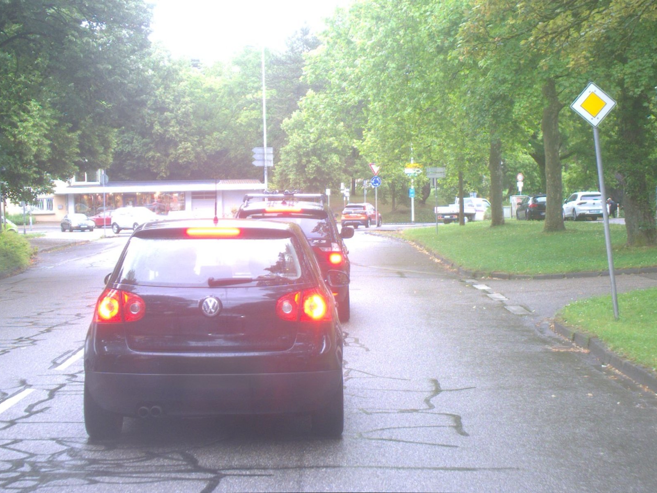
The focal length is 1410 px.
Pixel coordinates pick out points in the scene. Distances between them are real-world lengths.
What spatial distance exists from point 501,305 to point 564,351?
6.59 metres

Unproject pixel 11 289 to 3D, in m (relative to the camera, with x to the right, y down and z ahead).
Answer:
(-6.44, 0.88, 28.60)

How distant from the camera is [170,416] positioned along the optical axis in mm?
8870

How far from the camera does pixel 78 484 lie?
8074 millimetres

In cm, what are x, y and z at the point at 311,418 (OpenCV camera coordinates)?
(-11, 108, 891)

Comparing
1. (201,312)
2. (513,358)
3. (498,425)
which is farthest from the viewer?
(513,358)

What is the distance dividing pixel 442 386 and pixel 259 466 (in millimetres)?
4084

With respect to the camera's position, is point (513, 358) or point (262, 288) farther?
point (513, 358)

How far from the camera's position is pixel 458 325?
18.7 m

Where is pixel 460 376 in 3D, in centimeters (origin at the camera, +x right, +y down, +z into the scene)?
(126, 123, 1336)

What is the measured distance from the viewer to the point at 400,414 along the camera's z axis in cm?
1092

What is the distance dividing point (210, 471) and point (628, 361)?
258 inches

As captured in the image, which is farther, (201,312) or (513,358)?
(513,358)

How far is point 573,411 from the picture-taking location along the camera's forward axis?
11134 mm

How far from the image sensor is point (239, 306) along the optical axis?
8791mm

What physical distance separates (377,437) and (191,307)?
1.83 meters

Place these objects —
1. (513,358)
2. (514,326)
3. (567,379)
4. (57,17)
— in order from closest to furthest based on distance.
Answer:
(567,379), (513,358), (514,326), (57,17)

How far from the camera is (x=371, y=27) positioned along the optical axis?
157 feet

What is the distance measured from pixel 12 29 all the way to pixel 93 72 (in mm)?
3548

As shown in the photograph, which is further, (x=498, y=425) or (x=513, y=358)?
(x=513, y=358)

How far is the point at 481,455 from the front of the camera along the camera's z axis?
915cm

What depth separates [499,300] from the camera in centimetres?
2344

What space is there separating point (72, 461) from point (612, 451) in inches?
142
